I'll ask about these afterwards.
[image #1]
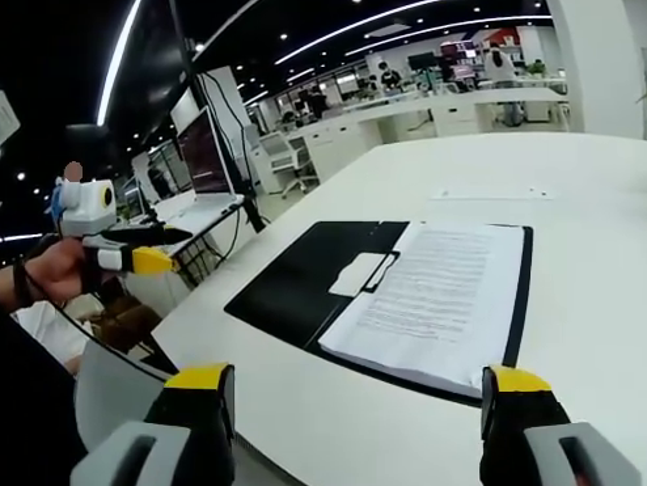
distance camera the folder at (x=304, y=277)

approx. 50.2 centimetres

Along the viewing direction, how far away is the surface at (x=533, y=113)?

approx. 329.3 centimetres

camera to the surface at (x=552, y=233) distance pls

approx. 33.3 centimetres

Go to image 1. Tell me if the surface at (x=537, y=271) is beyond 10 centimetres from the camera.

yes

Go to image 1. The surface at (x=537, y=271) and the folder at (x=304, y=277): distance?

approx. 38.6 centimetres

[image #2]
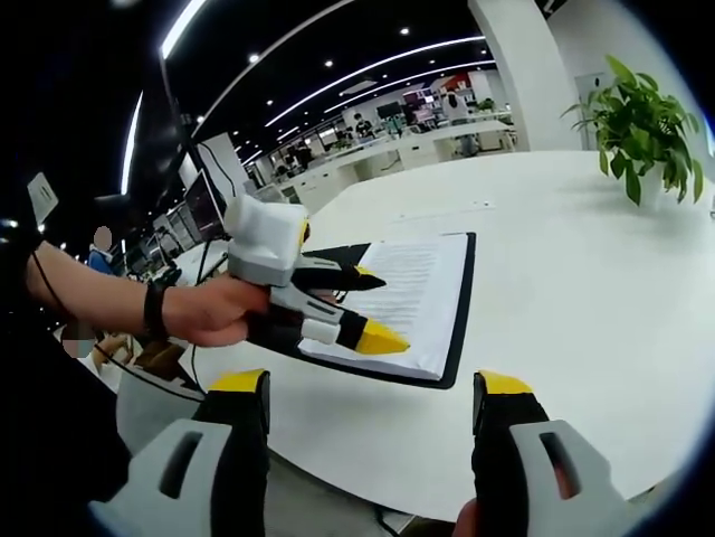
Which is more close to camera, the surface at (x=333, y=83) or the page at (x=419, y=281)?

the page at (x=419, y=281)

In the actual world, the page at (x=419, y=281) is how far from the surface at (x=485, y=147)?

approx. 495.5 centimetres

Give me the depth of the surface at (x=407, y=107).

approx. 403.7 centimetres

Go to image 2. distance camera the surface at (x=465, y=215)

approx. 50.3 centimetres

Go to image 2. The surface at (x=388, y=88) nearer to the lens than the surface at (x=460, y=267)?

no

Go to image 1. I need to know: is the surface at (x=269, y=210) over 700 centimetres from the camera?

no

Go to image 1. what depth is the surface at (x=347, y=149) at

approx. 273.4 centimetres

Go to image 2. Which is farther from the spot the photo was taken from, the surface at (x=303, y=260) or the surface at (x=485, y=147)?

the surface at (x=485, y=147)

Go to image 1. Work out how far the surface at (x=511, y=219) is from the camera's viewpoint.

approx. 41.0 centimetres

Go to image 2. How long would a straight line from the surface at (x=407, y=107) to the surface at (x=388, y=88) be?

approx. 161.9 centimetres

